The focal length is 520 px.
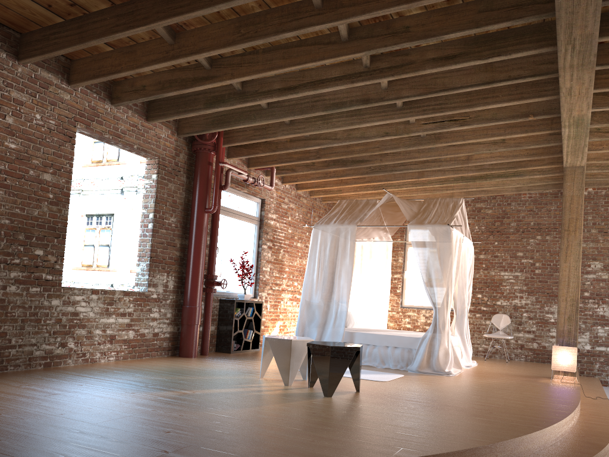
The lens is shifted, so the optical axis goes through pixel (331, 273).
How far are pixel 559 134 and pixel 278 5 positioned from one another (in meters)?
4.67

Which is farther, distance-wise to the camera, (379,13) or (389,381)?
(389,381)

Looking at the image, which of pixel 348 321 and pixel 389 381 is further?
pixel 348 321

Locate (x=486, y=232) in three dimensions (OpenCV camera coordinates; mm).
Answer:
(3171, -835, 10704)

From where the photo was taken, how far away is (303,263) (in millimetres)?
10944

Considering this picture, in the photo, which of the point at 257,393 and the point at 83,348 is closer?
the point at 257,393

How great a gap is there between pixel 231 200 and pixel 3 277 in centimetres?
407

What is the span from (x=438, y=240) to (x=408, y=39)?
3329mm

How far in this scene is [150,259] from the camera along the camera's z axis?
22.9 ft

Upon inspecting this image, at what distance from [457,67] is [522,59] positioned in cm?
81

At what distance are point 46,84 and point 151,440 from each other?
426 centimetres

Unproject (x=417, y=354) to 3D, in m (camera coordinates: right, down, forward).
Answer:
(1.23, 1.15, 7.44)

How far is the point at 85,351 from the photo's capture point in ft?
20.0

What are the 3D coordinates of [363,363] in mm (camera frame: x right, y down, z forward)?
(484, 1317, 7737)

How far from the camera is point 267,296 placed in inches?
383

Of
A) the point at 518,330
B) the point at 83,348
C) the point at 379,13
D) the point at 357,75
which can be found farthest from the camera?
the point at 518,330

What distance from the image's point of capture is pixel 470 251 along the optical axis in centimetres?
894

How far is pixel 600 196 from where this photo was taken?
988cm

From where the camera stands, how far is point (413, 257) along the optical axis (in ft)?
37.4

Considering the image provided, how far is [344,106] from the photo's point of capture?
20.7ft

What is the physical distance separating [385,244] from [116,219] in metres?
15.7

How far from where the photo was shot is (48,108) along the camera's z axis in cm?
556

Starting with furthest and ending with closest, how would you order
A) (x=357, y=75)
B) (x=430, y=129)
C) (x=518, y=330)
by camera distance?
(x=518, y=330), (x=430, y=129), (x=357, y=75)
